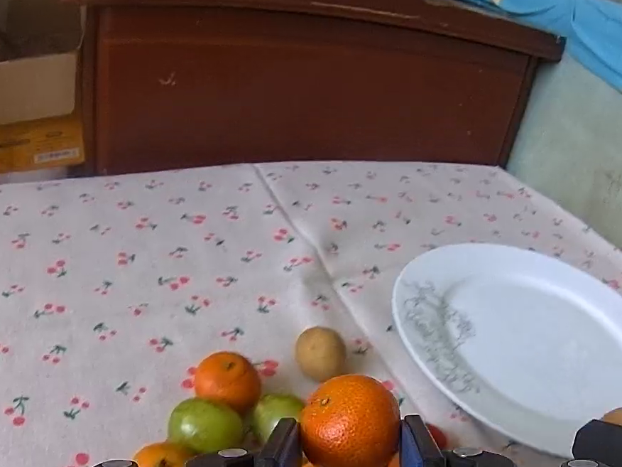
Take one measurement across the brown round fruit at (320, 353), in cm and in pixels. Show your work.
Actual size ≈ 2.7 cm
Endpoints: (295, 362), (346, 345)
Size in the image = √((346 − 295)² + (362 − 345)²) = 54 px
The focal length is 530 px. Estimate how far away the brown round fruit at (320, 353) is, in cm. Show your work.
Distance = focal length × actual size ÷ size in the image = 530 × 2.7 ÷ 54 = 26.5 cm
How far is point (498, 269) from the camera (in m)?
0.383
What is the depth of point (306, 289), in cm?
32.0
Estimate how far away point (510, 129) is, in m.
0.570
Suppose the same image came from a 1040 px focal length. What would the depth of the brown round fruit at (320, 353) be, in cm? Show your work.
Distance = focal length × actual size ÷ size in the image = 1040 × 2.7 ÷ 54 = 52.0 cm
